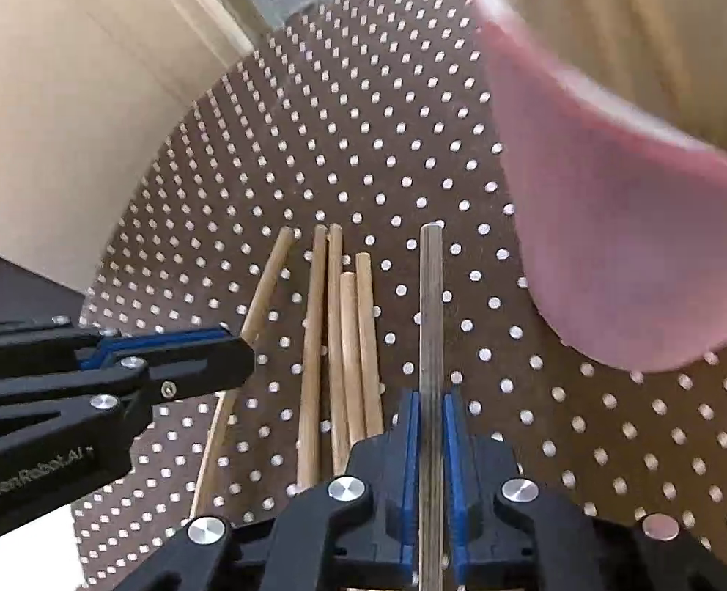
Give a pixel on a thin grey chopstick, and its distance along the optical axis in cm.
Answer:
[431, 311], 12.8 cm

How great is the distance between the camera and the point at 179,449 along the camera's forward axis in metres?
0.166

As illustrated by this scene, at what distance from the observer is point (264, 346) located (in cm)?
16.3

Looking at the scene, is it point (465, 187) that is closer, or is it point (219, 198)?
point (465, 187)

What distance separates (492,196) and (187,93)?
26.2 centimetres

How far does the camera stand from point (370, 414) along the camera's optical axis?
0.136 m

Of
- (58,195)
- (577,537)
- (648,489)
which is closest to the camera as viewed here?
(577,537)

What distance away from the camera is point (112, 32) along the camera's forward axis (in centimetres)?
22.7

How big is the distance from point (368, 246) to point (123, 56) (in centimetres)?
23.8

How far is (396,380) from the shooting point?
0.461 feet

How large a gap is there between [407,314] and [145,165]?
28.7cm

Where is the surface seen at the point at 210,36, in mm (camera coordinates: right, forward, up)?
(-116, 273, 183)

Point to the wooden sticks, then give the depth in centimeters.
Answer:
(349, 341), 14.6 centimeters

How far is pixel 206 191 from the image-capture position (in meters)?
0.200

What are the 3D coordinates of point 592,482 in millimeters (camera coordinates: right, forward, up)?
(63, 108, -54)

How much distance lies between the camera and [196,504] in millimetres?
148

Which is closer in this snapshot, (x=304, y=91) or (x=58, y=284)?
(x=304, y=91)

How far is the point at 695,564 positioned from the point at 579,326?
6.6 cm

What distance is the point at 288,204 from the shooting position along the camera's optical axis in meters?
0.178

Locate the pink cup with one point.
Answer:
(663,251)
